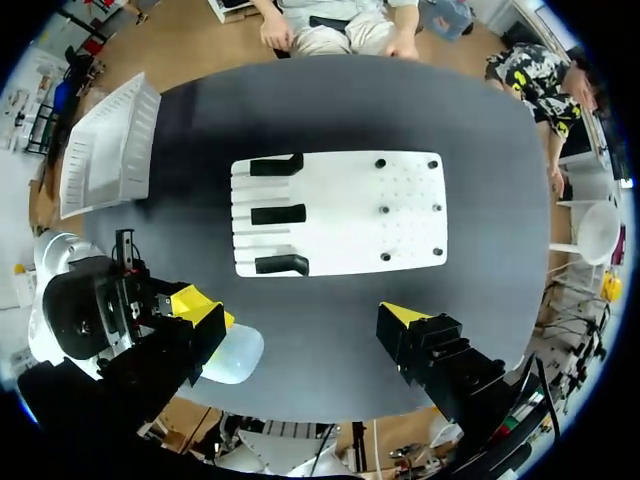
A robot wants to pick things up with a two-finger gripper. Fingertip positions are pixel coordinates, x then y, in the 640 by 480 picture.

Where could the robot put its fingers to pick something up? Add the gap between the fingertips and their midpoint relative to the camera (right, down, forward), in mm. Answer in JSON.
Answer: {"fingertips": [[282, 246], [285, 278]], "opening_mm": 41, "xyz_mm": [-31, 36, 264]}

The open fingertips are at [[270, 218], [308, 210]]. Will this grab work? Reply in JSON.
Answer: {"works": false, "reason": "finger_hits_object"}

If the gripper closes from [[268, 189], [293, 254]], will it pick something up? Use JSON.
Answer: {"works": false, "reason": "blocked"}

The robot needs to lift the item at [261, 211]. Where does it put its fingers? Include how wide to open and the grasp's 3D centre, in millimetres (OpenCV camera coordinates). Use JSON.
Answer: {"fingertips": [[280, 199], [281, 232]], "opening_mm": 41, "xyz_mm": [-34, -22, 261]}

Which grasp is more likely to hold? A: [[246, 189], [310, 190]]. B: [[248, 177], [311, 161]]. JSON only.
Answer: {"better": "B", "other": "misses"}

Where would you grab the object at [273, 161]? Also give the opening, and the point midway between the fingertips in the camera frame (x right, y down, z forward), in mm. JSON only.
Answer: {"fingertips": [[278, 153], [279, 185]], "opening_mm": 42, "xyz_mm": [-38, -81, 257]}

